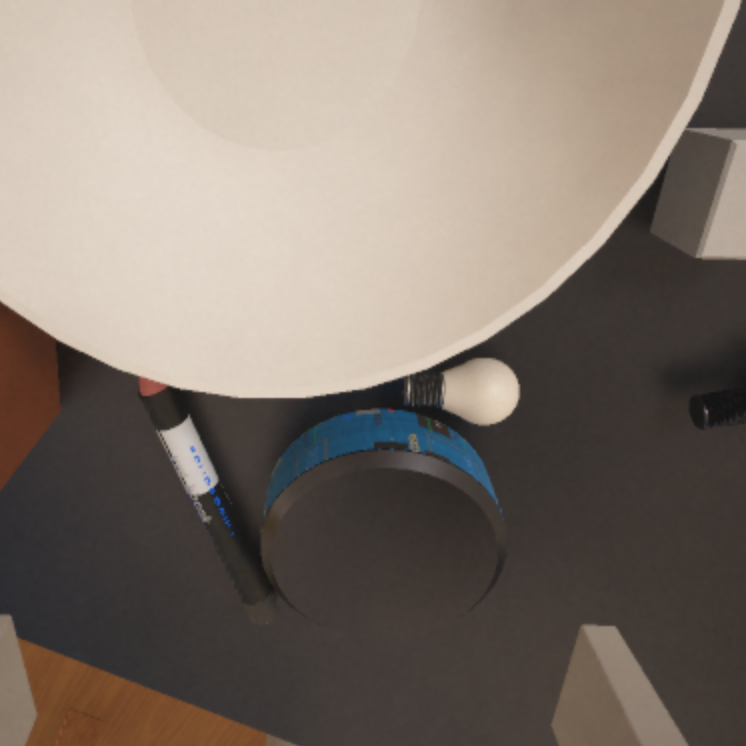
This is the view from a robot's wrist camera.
* **distance from fingertips to the can (millimetres):** 115
* **Cam view up-or-down from the gripper's centerline for the block at pixel <735, 195>:** up
* **lateral and vertical TCP move to the spot at <153, 223> (millimetres):** 42 left, 44 up
* **fingertips to the marker (millimetres):** 142
* **lateral move to align with the block at pixel <735, 195> (millimetres):** 111 right
